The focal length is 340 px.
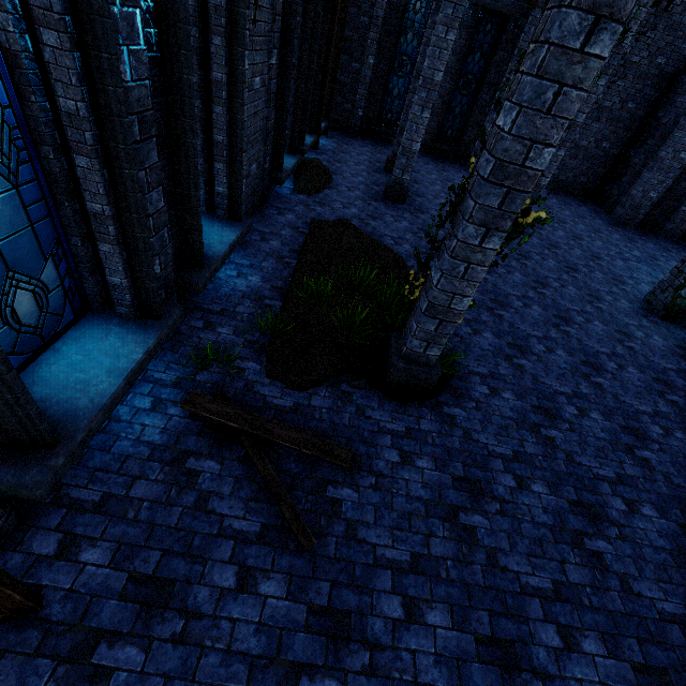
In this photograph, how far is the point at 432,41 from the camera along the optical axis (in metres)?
8.45

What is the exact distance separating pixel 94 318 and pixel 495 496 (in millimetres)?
5045

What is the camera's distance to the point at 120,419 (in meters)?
3.77

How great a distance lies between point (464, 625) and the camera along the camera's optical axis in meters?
3.07

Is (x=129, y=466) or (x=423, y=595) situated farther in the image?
(x=129, y=466)

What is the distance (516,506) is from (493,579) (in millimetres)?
934

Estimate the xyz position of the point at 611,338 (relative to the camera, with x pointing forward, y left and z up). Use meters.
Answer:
(7.49, -5.86, 0.11)

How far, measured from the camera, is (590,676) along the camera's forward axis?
2994mm

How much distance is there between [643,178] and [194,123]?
59.3 ft

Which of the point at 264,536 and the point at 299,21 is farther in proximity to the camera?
the point at 299,21

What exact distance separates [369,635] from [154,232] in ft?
15.0

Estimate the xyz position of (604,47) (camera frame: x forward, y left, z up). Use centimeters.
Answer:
(252, -192, 217)

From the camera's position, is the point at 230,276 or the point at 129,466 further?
the point at 230,276

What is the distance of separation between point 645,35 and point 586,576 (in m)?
19.9

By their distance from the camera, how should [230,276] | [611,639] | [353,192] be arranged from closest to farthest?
1. [611,639]
2. [230,276]
3. [353,192]

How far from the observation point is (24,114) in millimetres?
2635

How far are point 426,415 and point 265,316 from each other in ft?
9.54

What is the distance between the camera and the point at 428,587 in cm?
322

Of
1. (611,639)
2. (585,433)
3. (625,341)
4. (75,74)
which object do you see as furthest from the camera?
(625,341)

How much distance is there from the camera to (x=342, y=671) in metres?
2.68

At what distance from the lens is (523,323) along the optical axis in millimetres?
7152

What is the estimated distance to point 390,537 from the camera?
348 cm

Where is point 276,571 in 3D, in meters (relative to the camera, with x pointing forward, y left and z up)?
(3.06, 0.60, -2.04)
